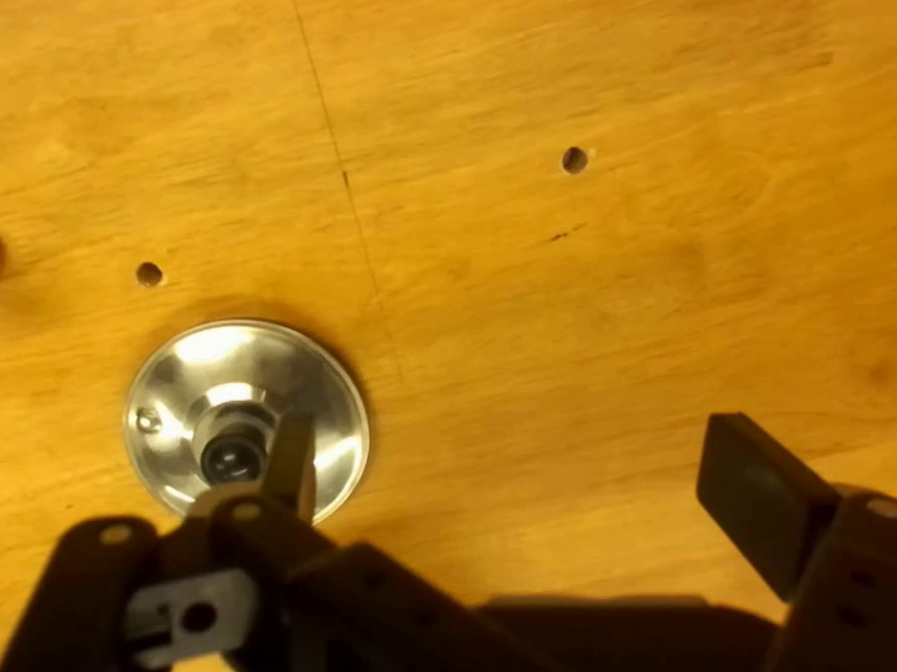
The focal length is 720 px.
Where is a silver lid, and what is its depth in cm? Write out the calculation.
Position in the image: (239, 371)
Endpoints: (125, 413), (367, 424)
Size in the image = √((367 − 125)² + (424 − 413)²) = 242 px
Actual size ≈ 9.4 cm
Distance = focal length × actual size / size in the image = 720 × 9.4 / 242 = 28.0 cm
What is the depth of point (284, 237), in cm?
26.3
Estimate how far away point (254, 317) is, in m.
0.274
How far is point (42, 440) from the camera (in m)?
0.292
